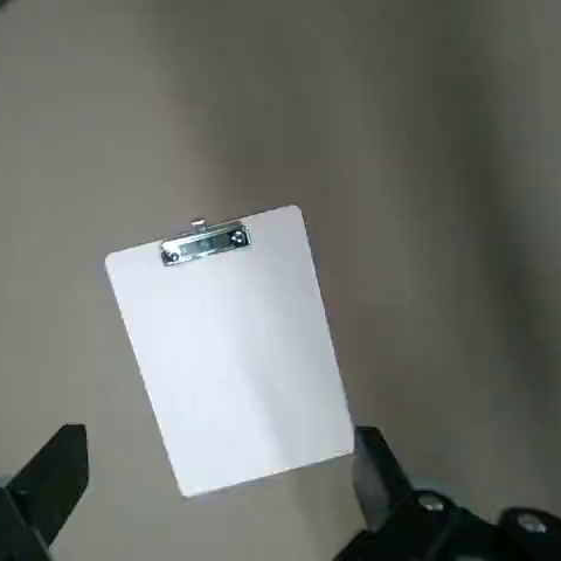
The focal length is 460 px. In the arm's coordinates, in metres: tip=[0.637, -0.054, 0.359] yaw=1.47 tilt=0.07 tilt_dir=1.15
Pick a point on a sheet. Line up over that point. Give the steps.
Sheet: pixel (227, 351)
Spot straight below the gripper: (223, 284)
Offset right in the image ≈ 0.003 m
Offset up in the image ≈ -0.078 m
Image right, in the arm's axes = (cos(yaw), sin(yaw)) = (cos(1.47), sin(1.47)) = (0.101, 0.995)
Image up, in the arm's axes = (-sin(yaw), cos(yaw)) = (-0.995, 0.101)
Move = offset right × image right + offset up × image up = 0.003 × (0.101, 0.995) + (-0.078) × (-0.995, 0.101) = (0.078, -0.005) m
New position = tip + move = (0.637, -0.054) + (0.078, -0.005) = (0.715, -0.059) m
Length of the move = √(0.078² + (-0.005)²) = 0.078 m
Lined up to begin with (within 0.02 m)? 0.078 ≥ 0.02, so no
